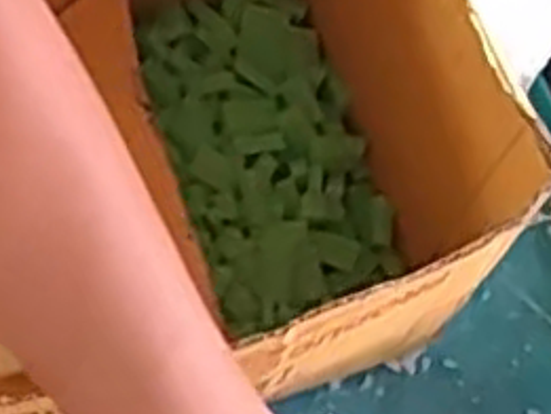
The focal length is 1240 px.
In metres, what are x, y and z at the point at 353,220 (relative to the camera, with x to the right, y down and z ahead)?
(0.042, 0.007, 0.687)

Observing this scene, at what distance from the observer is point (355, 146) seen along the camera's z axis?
69.4cm

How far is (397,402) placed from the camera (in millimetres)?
679

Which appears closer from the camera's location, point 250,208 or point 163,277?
point 163,277

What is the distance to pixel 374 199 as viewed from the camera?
68.7 cm

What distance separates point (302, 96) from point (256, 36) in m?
0.043

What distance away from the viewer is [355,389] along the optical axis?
2.214 ft

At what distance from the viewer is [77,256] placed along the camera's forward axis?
35.6 cm

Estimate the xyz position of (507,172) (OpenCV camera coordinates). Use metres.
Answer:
(0.104, -0.016, 0.566)

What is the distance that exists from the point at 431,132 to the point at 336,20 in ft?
0.328

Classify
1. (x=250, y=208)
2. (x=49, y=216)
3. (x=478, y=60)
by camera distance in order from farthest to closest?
(x=250, y=208) → (x=478, y=60) → (x=49, y=216)

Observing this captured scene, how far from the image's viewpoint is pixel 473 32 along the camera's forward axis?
56.2 centimetres

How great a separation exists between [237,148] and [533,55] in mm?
179

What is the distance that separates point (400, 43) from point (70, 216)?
12.16 inches

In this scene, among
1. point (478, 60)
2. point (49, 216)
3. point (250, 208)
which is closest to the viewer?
point (49, 216)

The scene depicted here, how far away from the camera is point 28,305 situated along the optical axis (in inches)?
14.37

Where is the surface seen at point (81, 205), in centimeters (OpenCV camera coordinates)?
(-5.6, 0.0, 35.6)

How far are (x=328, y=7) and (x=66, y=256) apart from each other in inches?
14.40

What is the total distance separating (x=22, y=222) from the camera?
0.351 metres

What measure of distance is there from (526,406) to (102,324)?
0.379 meters

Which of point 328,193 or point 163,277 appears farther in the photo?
point 328,193

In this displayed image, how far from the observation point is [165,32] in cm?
69.9

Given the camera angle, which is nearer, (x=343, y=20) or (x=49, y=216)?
(x=49, y=216)
